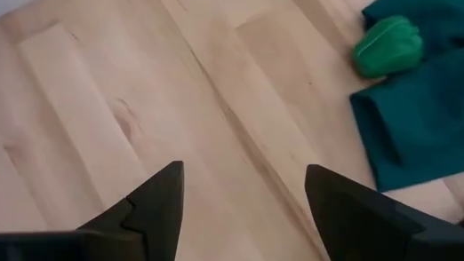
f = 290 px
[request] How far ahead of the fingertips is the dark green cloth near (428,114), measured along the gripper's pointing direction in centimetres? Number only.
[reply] 14.6
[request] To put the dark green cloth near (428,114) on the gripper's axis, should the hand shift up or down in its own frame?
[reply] down
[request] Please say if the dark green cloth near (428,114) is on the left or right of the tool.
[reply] right
